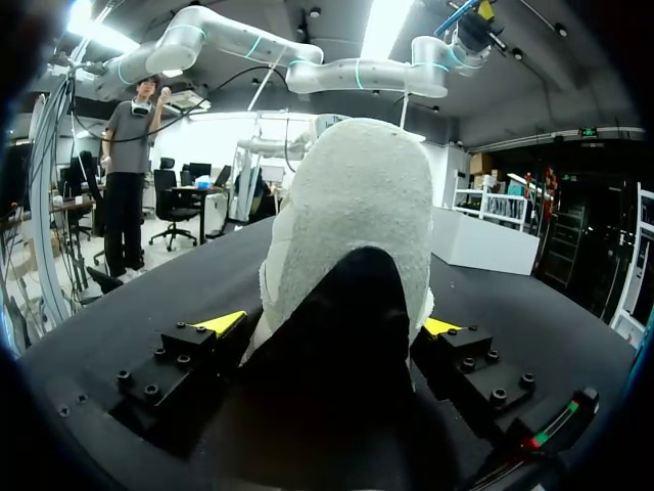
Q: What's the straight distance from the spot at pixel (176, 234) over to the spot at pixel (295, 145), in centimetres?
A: around 206.7 centimetres
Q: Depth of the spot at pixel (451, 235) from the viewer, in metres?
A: around 0.371 metres
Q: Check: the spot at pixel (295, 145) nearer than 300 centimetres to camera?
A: yes
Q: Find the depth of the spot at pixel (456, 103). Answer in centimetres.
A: around 331.9 centimetres
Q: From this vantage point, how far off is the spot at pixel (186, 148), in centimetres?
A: around 421.2 centimetres
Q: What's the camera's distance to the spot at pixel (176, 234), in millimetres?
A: around 2362 millimetres
